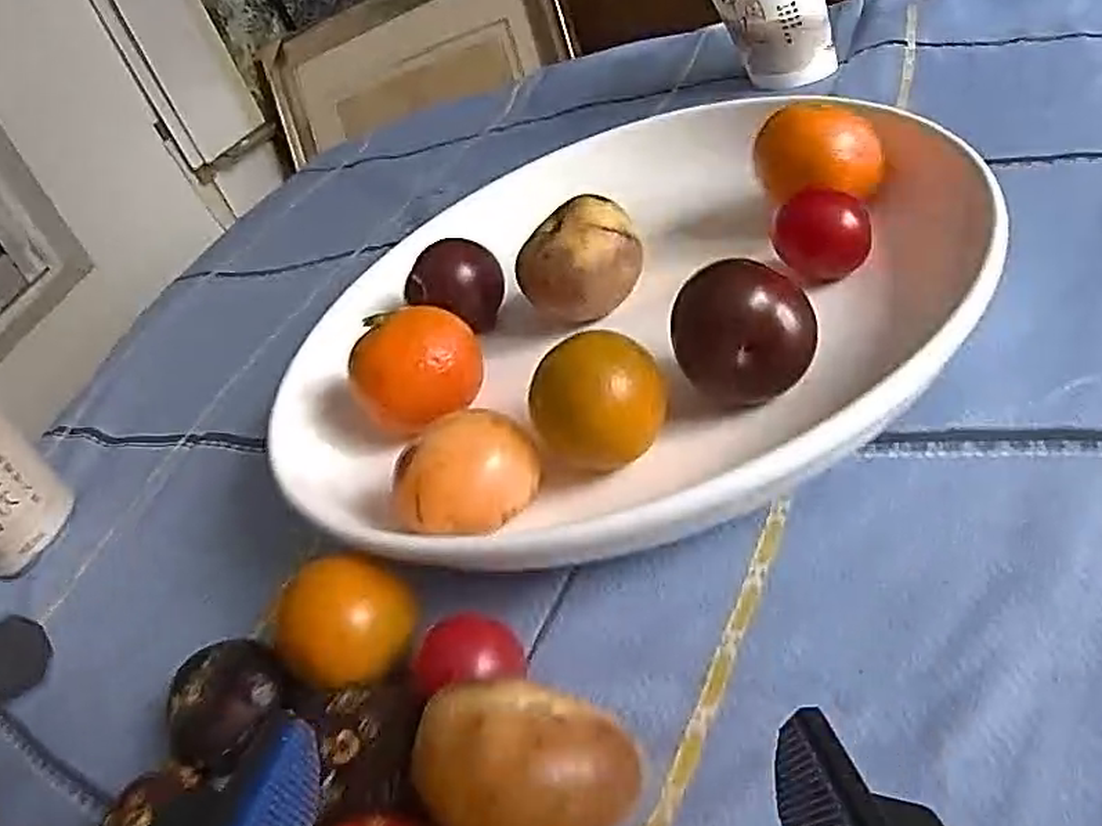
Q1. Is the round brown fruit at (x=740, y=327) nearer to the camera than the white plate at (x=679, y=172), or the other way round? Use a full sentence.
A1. Of the white plate at (x=679, y=172) and the round brown fruit at (x=740, y=327), the lower depth value goes to the round brown fruit.

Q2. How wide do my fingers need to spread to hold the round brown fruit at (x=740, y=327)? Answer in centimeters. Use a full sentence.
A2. A gripper closing on the round brown fruit at (x=740, y=327) needs an opening of about 3.9 cm.

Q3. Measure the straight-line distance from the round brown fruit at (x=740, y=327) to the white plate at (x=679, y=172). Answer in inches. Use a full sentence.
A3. The distance of the round brown fruit at (x=740, y=327) from the white plate at (x=679, y=172) is about 6.7 in.

